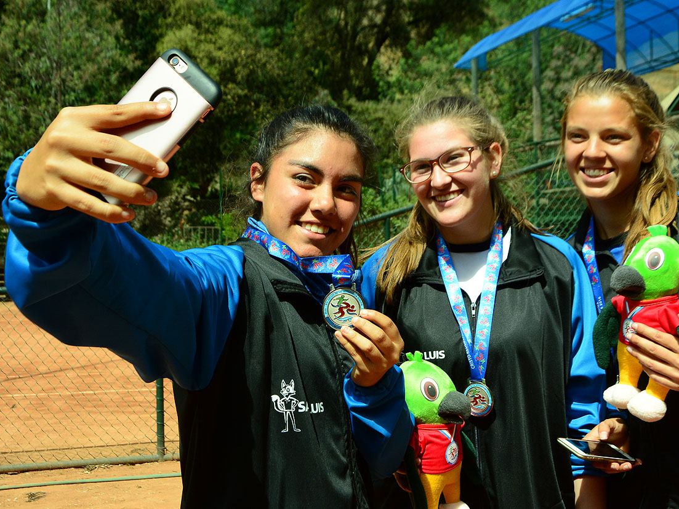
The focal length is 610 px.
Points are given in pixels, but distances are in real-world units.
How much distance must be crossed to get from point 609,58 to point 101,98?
683 inches

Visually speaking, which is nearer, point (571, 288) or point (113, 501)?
point (571, 288)

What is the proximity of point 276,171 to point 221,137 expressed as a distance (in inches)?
1069

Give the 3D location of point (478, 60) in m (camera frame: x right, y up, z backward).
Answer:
(4.74, 6.61, -20.75)

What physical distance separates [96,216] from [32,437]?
7443 mm

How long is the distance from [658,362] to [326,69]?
104ft

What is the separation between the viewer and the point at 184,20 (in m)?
28.2

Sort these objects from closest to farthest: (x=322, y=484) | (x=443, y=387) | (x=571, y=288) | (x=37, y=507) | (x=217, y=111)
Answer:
(x=322, y=484) < (x=443, y=387) < (x=571, y=288) < (x=37, y=507) < (x=217, y=111)

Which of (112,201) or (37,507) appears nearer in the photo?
(112,201)

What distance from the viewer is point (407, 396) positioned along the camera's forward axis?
2142 millimetres

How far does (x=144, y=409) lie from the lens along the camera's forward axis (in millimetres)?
8639

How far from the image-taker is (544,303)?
8.22ft

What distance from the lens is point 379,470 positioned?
1932mm

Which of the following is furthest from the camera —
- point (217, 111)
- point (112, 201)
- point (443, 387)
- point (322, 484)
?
point (217, 111)

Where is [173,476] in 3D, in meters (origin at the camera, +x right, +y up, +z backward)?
(-1.65, -2.20, -6.12)

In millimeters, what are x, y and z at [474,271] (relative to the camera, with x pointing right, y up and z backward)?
(608, -75, -2747)

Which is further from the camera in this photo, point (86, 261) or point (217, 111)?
point (217, 111)

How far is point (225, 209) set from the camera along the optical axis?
3158mm

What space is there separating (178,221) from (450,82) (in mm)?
13121

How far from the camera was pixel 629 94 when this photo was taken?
8.66 feet

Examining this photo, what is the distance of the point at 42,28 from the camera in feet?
68.4

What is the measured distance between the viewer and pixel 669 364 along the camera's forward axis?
82.0 inches

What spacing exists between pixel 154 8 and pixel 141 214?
33.9 ft
